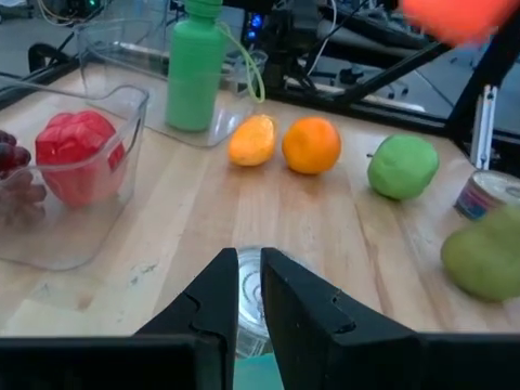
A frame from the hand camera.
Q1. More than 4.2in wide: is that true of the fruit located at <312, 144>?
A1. no

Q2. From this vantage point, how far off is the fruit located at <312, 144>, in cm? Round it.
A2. 44cm

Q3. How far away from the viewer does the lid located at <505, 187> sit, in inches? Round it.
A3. 17in

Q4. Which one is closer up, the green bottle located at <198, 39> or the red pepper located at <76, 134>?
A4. the red pepper

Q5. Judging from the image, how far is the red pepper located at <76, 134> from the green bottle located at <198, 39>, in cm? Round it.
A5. 22cm

